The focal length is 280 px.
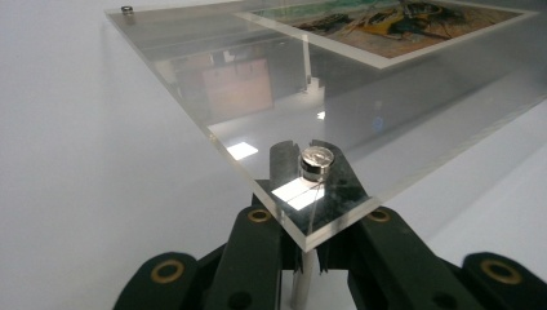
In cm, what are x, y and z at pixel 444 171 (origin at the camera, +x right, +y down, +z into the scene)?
(9.8, 0.9, 16.0)

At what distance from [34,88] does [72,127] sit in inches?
1.74

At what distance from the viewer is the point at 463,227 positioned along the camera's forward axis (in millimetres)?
137

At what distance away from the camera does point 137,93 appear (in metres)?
0.171

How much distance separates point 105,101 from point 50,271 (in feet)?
0.320

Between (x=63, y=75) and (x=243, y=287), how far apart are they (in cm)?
19.0

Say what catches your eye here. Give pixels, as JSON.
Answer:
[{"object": "metal standoff post", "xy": [315, 160]}]

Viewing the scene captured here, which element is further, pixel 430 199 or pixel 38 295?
pixel 430 199

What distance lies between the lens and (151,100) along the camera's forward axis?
0.169m

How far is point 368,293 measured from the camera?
0.068m

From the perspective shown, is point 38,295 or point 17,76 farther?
point 17,76

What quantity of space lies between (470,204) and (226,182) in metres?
0.128

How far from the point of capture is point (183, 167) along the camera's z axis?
0.140 metres

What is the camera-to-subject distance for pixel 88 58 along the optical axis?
188 millimetres

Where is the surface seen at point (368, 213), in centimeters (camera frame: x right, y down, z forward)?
(2.6, 1.6, 7.5)

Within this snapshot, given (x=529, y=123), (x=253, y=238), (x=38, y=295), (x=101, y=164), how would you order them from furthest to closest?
(x=529, y=123) > (x=101, y=164) > (x=38, y=295) > (x=253, y=238)

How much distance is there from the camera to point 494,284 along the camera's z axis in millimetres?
52

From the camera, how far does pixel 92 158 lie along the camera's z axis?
137mm
